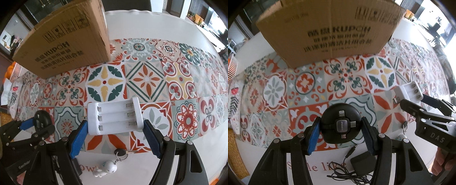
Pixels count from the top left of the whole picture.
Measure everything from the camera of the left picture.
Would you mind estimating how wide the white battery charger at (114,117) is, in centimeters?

Approx. 4.5 centimeters

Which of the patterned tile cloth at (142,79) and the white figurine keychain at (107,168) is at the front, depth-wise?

The white figurine keychain

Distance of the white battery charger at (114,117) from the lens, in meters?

Approx. 0.117 meters

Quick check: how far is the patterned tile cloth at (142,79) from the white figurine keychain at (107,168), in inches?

Approx. 7.3 inches

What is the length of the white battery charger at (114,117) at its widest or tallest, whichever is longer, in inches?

Approx. 2.8 inches

